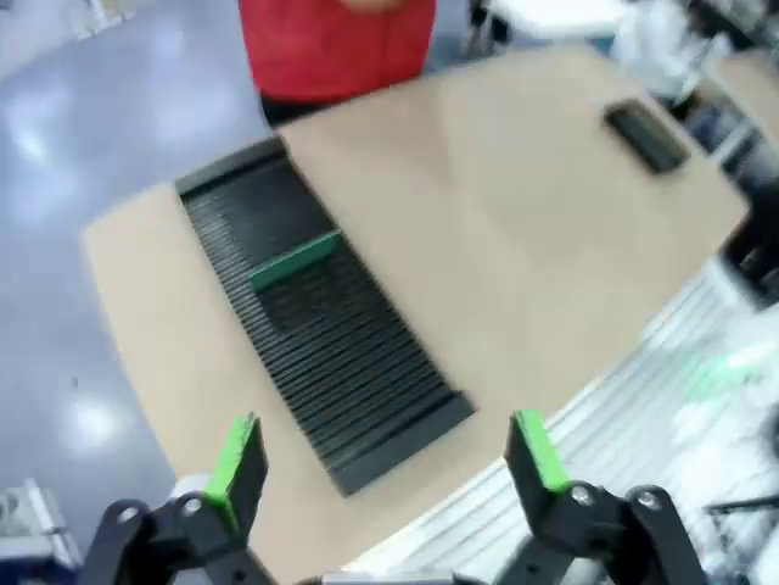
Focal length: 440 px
> Please state where the PCB is relative to the camera as three numbers (x, y, z) in metres, using axes x right, y down, z forward.
[-0.111, -0.049, 0.528]
